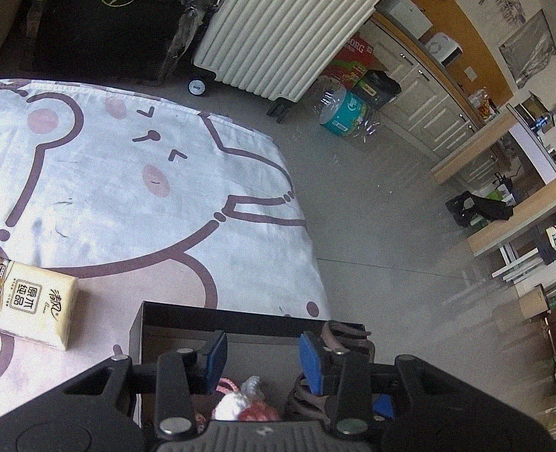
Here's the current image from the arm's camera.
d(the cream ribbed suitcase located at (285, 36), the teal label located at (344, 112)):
39 cm.
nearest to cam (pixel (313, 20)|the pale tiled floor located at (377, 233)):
Pixel (313, 20).
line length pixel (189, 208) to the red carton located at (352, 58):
107 cm.
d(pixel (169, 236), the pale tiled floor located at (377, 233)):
72 cm.
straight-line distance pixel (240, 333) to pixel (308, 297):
13 cm.
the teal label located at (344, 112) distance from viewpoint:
100 cm.
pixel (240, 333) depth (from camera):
23 cm.
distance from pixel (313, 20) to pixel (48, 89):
65 cm.
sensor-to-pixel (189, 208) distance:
31 cm.
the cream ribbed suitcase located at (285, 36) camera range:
69 cm.
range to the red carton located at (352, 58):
105 cm.
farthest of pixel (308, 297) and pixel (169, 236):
Pixel (308, 297).
